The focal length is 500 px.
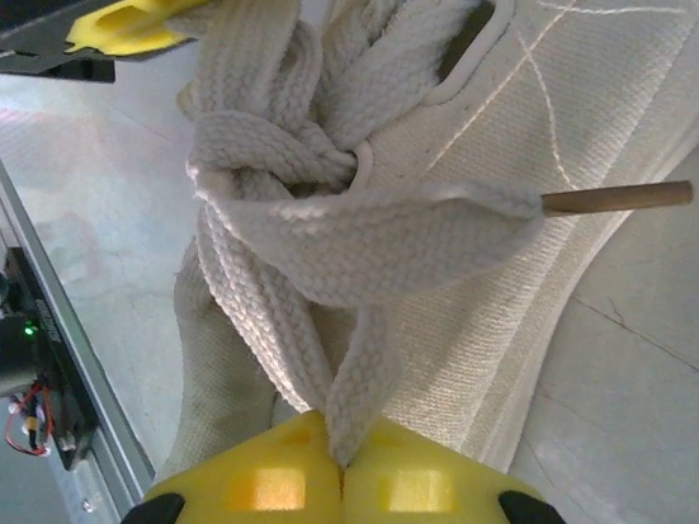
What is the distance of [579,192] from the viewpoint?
0.08m

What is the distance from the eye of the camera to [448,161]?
83 millimetres

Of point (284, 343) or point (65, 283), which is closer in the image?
point (284, 343)

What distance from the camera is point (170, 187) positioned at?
0.26 m

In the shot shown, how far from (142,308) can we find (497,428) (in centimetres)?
23.2

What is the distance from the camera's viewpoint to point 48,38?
8.2 centimetres

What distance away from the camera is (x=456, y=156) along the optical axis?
8.3 cm

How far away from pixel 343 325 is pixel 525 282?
0.04 m

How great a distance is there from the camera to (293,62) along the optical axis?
8.7 centimetres

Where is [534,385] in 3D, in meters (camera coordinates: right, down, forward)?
(0.052, 0.035, 0.142)

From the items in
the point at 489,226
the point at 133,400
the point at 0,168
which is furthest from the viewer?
the point at 0,168

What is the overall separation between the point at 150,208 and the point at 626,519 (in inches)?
10.14

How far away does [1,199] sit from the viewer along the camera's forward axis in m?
0.47

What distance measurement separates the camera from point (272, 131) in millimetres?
77

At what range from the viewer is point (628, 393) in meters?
0.13

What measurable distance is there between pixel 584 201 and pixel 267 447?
0.06 m

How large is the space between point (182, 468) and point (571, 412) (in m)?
0.10

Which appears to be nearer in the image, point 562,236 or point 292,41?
point 292,41

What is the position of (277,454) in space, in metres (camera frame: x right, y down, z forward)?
(-0.011, 0.029, 0.074)

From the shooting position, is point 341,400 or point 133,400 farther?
point 133,400

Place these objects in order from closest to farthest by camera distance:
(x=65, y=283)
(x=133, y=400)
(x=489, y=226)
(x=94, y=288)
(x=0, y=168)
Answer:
1. (x=489, y=226)
2. (x=133, y=400)
3. (x=94, y=288)
4. (x=65, y=283)
5. (x=0, y=168)

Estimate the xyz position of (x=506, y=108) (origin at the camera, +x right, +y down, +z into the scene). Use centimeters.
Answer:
(2.6, -2.6, 8.4)

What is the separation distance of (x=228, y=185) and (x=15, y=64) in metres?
0.05
